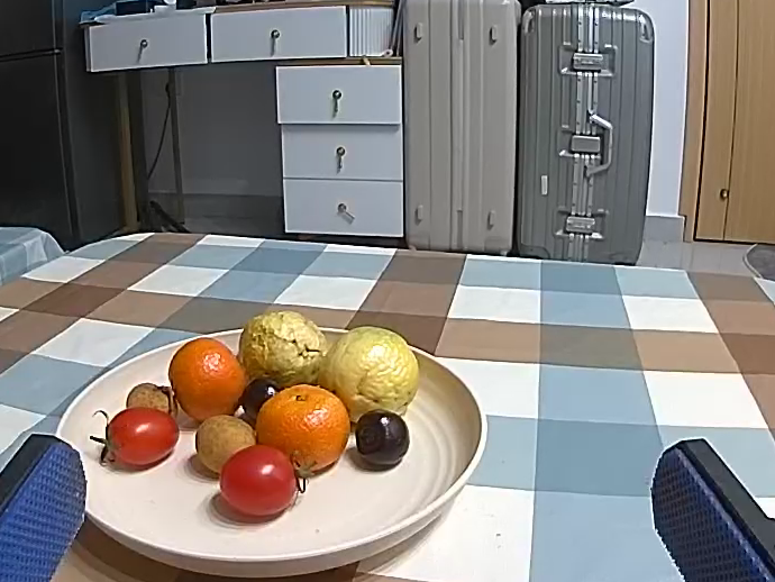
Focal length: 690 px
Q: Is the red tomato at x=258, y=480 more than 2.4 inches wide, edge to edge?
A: No.
